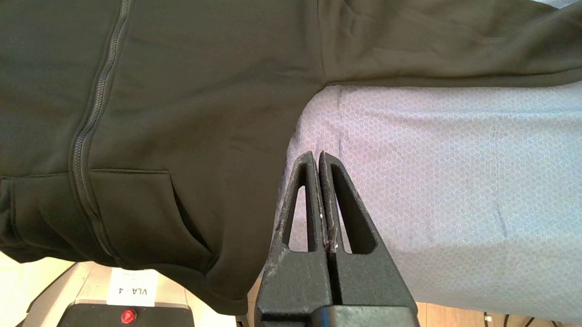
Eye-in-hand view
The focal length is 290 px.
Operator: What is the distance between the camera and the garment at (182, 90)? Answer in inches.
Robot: 13.3
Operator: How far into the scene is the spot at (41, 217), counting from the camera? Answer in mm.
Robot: 346
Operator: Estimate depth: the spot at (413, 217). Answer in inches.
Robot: 12.3
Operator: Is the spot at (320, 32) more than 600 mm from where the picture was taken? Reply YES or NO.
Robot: NO
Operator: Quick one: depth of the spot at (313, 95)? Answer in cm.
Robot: 33.2
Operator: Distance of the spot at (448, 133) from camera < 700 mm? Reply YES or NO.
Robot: YES
